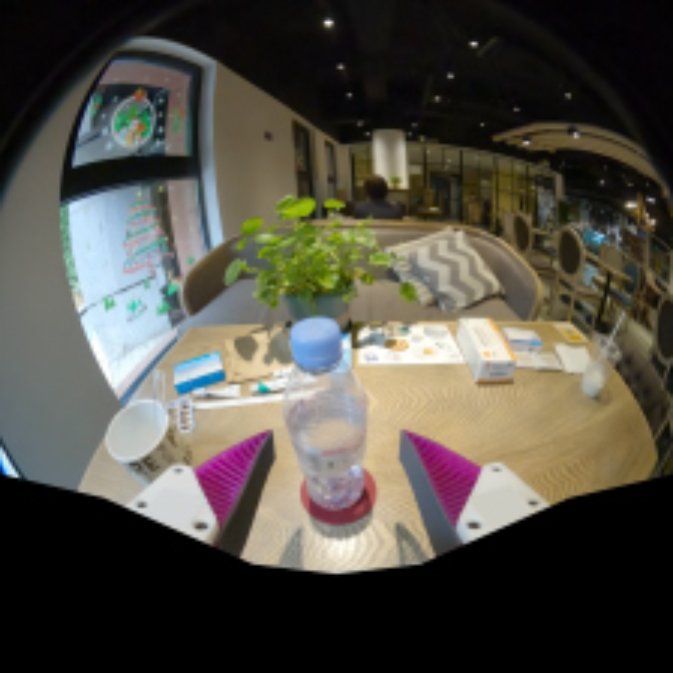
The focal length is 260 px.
Depth comparison between pixel <476, 232> and the leafy green plant: which is farther? -> pixel <476, 232>
Does this frame include the patterned cushion? Yes or no? -> yes
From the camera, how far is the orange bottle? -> not in the image
How far does pixel <154, 190> lie from the point of view of this shot? -> 101.8 centimeters
